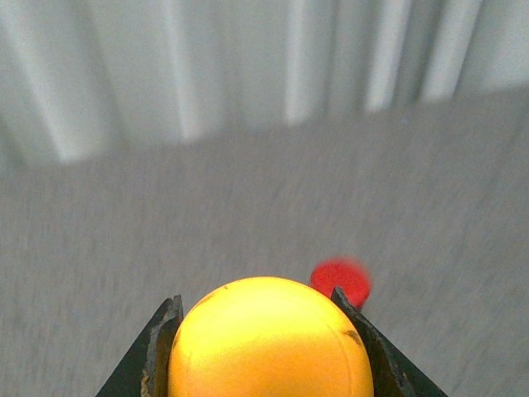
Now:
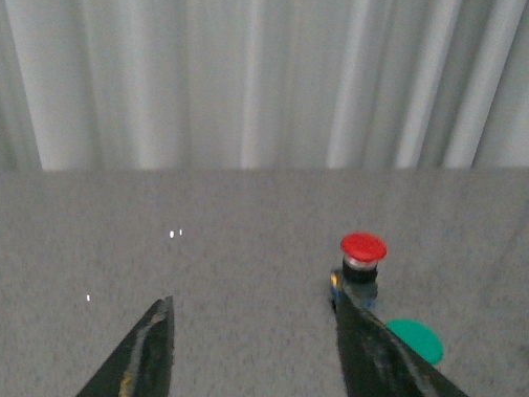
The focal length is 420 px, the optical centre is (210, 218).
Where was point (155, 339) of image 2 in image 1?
on the gripper
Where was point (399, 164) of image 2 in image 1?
[371, 105]
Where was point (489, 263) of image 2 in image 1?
[490, 242]
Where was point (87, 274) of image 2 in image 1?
[0, 344]
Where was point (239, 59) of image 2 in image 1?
[152, 4]
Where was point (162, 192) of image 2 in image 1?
[89, 192]
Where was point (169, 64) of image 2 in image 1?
[61, 24]
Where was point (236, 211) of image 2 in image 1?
[180, 208]
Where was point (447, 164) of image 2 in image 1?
[427, 96]
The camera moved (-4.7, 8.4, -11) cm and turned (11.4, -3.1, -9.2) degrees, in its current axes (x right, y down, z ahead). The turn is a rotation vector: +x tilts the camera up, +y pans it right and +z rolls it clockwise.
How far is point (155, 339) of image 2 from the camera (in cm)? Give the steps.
Same point in image 1: it moves with the camera, so can't triangulate
Estimated depth: about 8.0 cm
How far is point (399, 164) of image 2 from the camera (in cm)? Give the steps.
Same point in image 1: (371, 105)
Lens distortion: small
With the camera's turn undone = (371, 105) rotated by (-11.4, 3.1, 9.2) degrees = (402, 218)
Parallax in y = 218 - 164 = 54 px
Pixels from centre = 218 - 218 = 0 px
Depth = (focal length * move down - pixels from centre * move ahead) / parallax = (420 * 8.4 - 0 * (-11)) / 54 = (3528 - 0) / 54 = 3528 / 54 = 65.3 cm
